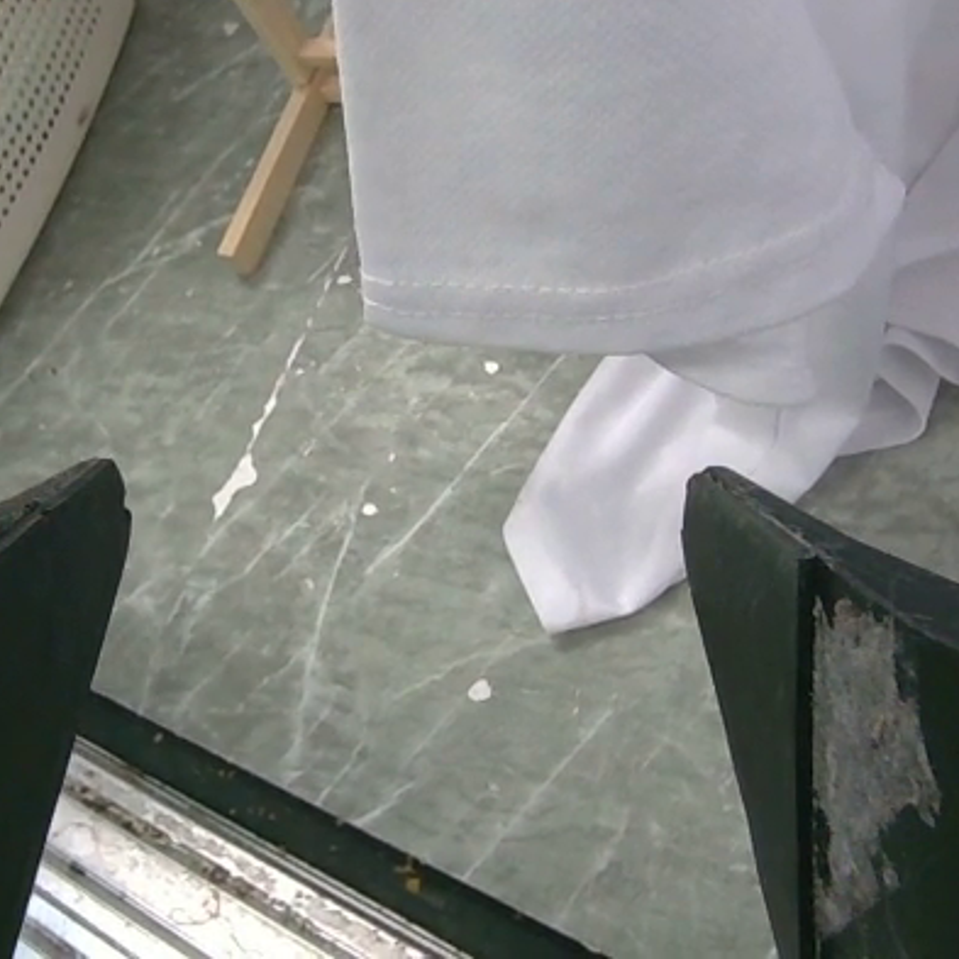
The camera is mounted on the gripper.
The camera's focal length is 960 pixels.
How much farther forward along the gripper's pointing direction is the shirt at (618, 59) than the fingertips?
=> roughly 3.9 centimeters
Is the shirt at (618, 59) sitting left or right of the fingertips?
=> right
